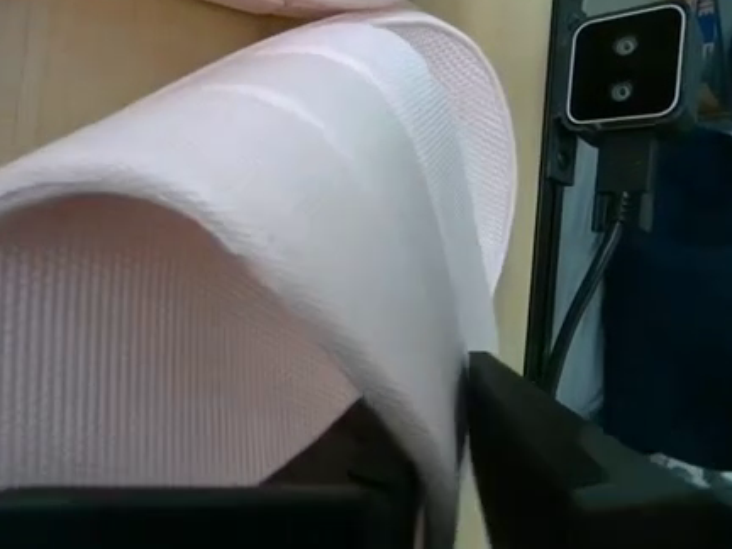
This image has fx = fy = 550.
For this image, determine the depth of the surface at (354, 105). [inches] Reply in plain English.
The camera is separated from the surface at (354, 105) by 4.2 inches.
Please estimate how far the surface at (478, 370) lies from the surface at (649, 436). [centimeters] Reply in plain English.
Going straight from the surface at (478, 370) to the surface at (649, 436) covers 70.6 centimeters.
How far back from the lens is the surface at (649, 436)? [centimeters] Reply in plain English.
The surface at (649, 436) has a depth from the camera of 67.7 centimeters.
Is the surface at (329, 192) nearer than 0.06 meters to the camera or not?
No
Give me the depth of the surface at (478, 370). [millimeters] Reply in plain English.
The distance between the lens and the surface at (478, 370) is 92 millimeters.
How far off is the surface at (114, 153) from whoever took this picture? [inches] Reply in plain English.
The z-distance from the camera to the surface at (114, 153) is 2.9 inches.
